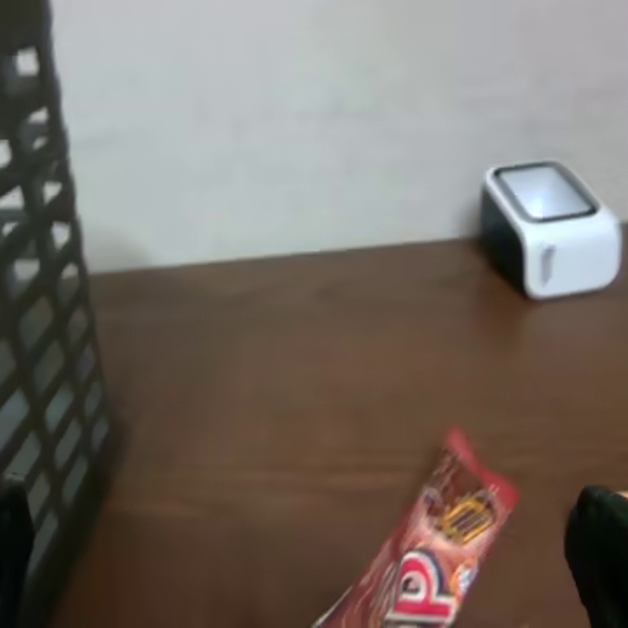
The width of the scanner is 0.123 meters.
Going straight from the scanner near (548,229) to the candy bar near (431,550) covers 0.309 meters.
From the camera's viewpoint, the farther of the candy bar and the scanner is the scanner.
